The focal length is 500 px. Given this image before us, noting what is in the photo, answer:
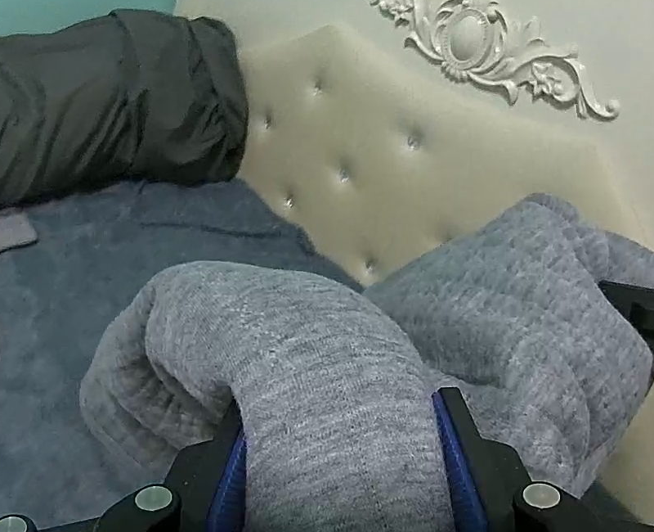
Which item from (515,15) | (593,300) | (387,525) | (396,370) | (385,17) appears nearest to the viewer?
(387,525)

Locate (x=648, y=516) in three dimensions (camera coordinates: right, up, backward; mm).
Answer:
(373, -293, -450)

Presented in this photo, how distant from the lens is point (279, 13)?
2.511 ft

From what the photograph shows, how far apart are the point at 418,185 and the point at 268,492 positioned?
0.564 metres

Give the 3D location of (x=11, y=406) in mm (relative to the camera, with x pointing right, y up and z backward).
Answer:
(-341, -150, -455)

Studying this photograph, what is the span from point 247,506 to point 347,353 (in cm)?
4.0

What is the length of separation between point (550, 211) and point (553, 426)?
100 mm

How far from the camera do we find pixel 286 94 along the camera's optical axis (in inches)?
30.30

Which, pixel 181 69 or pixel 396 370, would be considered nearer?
pixel 396 370

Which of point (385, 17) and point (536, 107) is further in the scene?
point (385, 17)

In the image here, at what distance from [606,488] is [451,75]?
525 millimetres

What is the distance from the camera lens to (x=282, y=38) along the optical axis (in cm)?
77.1

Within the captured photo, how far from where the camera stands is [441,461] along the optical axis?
0.314 feet

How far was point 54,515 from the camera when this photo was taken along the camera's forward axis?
379 millimetres

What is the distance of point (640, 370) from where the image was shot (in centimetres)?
14.5

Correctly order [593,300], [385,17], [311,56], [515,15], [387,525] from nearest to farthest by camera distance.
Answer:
[387,525]
[593,300]
[515,15]
[385,17]
[311,56]

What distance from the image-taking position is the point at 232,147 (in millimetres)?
851

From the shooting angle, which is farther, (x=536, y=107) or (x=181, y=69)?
(x=181, y=69)

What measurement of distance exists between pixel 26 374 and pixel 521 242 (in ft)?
1.768

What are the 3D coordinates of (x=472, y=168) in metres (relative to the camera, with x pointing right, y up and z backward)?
(0.168, 0.113, -0.561)

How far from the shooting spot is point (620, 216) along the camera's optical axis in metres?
0.444

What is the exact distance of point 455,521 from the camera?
0.286ft

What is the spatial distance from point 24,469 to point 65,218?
435 millimetres
